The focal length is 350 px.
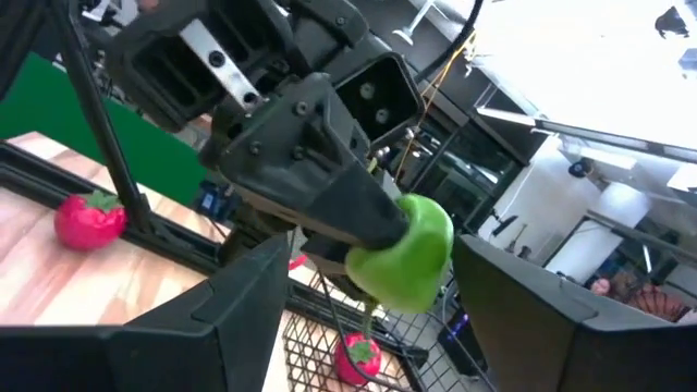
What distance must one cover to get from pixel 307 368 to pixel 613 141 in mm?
4182

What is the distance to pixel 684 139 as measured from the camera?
3115mm

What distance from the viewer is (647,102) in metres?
3.158

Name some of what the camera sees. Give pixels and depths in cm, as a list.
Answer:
- green pepper (419, 256): 10.4 cm

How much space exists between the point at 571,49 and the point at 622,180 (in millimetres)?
1998

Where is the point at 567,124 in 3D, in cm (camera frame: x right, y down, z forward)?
(251.2, -80.1, 398.6)

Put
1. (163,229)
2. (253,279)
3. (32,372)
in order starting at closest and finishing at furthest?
1. (32,372)
2. (253,279)
3. (163,229)

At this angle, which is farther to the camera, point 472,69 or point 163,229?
point 472,69

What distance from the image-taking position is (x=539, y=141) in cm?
477.2

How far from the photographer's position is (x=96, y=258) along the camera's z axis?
423 mm

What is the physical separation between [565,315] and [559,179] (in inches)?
207.20

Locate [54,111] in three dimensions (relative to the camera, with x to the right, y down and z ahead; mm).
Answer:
(-1063, -303, 1271)

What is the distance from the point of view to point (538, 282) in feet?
0.247

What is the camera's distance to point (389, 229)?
0.106 m

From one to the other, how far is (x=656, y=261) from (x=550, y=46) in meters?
2.580

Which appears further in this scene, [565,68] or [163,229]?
[565,68]

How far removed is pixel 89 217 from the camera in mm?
399

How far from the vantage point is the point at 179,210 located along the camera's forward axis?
651 millimetres
